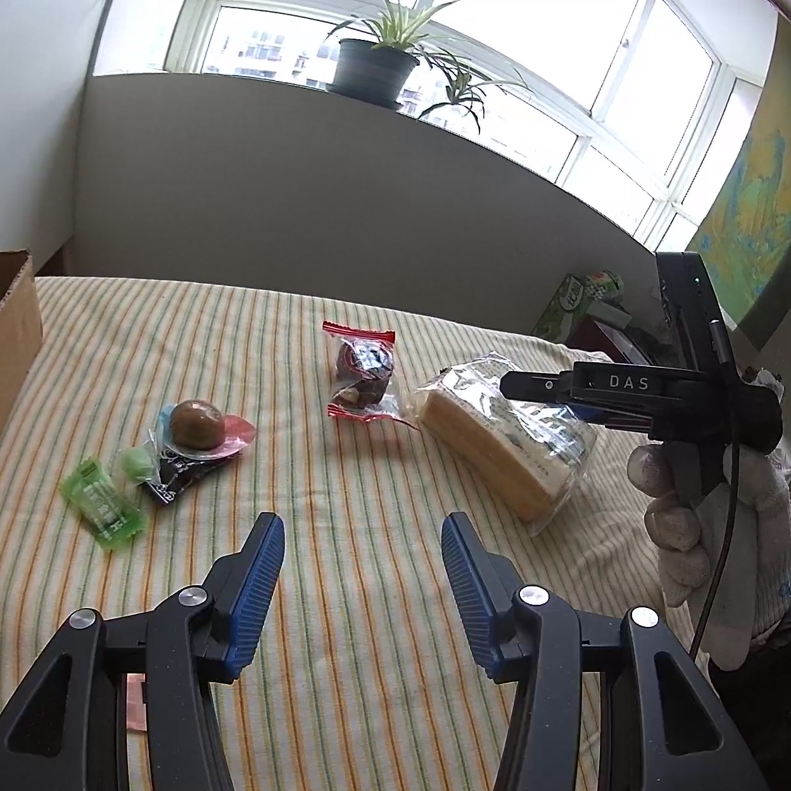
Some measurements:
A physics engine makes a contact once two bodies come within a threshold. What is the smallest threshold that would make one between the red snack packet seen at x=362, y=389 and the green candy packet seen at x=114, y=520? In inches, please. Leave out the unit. 4
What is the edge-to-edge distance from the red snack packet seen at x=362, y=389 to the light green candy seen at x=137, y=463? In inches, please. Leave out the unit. 4
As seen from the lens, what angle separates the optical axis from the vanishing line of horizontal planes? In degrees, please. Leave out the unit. 37
